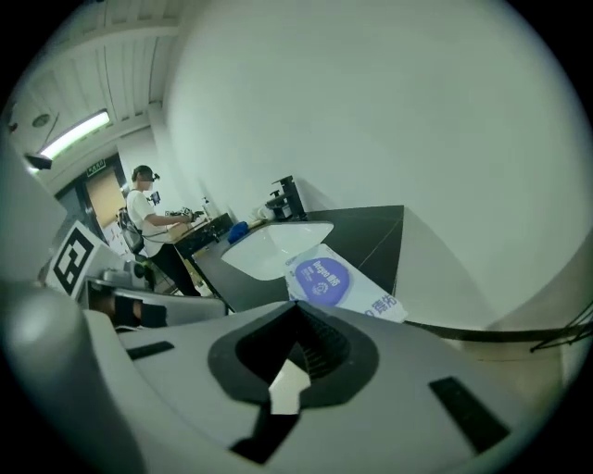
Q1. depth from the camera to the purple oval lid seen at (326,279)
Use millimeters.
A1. 200

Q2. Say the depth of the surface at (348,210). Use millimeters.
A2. 474

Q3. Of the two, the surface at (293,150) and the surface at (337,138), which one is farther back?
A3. surface at (293,150)

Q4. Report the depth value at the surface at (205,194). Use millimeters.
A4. 1397

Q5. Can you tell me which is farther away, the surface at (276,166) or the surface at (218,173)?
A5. surface at (218,173)

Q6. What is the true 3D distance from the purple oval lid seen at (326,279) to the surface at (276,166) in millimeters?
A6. 560

